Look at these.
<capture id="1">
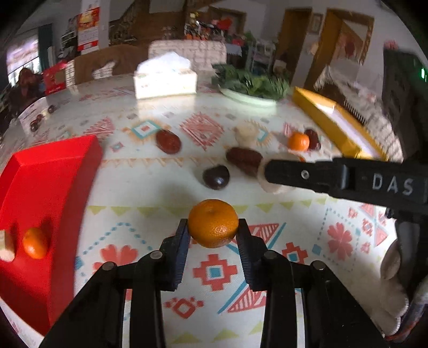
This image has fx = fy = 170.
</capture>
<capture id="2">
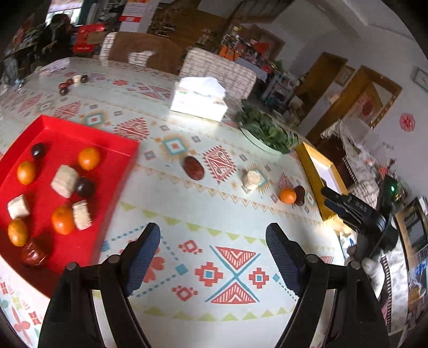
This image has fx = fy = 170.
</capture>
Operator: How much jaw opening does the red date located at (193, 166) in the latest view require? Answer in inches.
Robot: 1.1
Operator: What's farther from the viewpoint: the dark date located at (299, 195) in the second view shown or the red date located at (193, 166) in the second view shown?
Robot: dark date
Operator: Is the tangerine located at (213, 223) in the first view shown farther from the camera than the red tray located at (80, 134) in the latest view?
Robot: No.
